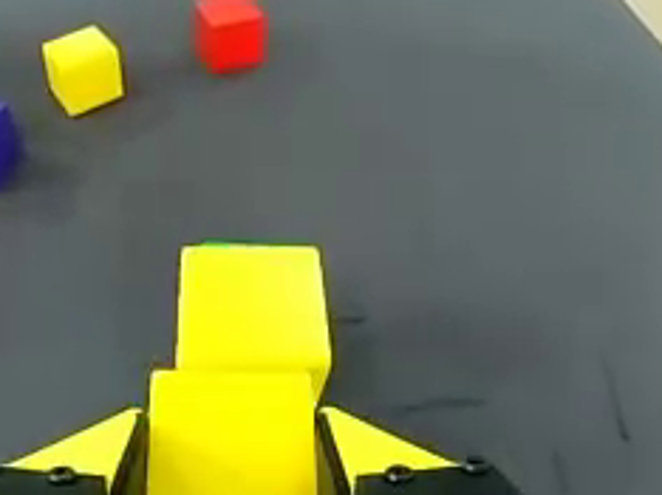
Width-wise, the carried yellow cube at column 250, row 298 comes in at 3 centimetres.
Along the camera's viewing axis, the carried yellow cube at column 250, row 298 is 12 centimetres out.
